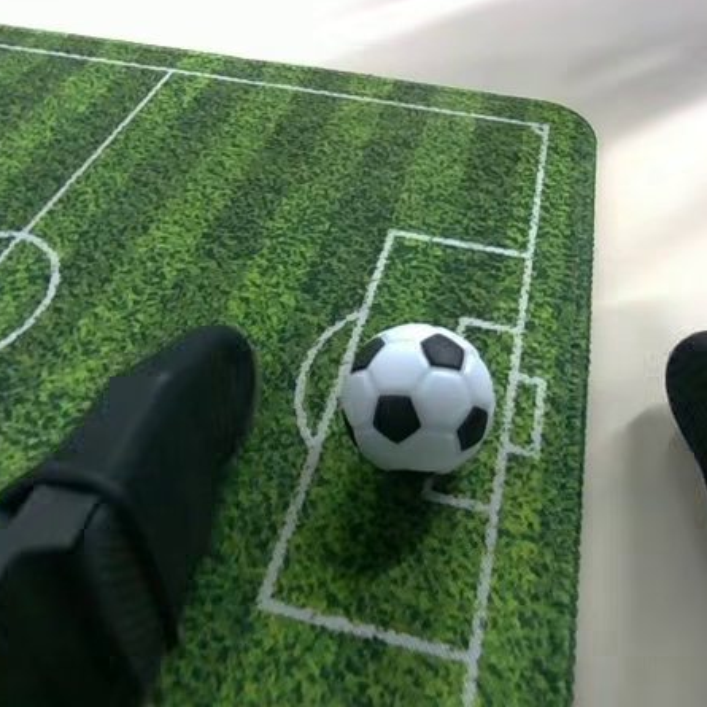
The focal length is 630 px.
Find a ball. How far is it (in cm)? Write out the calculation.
Position in the image: (418, 396)
Endpoints: (339, 390), (494, 405)
Apparent size = √((494 - 339)² + (405 - 390)²) = 156 px
True size ≈ 2.2 cm
Depth = focal length · true size / apparent size = 630 · 2.2 / 156 = 8.9 cm
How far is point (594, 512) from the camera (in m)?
0.101
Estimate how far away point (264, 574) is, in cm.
9.0
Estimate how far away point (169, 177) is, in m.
0.148
